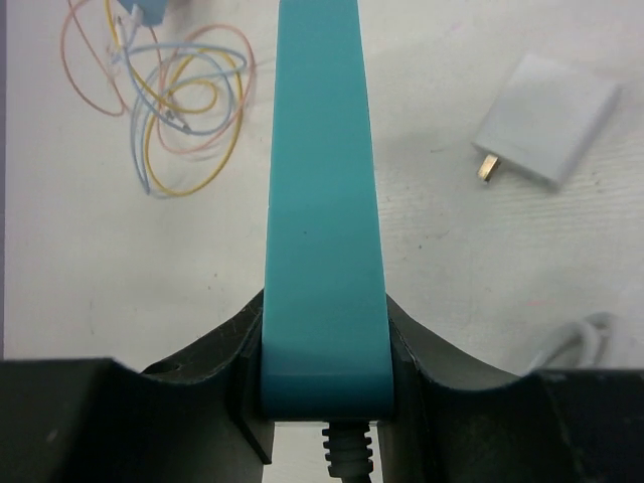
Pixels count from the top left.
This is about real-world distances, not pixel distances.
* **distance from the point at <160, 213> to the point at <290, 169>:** 13.7 in.
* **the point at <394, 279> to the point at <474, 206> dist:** 2.9 in.
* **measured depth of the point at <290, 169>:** 4.7 in.
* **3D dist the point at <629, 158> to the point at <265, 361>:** 9.0 in.
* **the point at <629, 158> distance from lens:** 8.4 in.
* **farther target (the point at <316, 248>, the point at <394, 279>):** The point at <394, 279>.
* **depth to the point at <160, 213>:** 16.6 in.
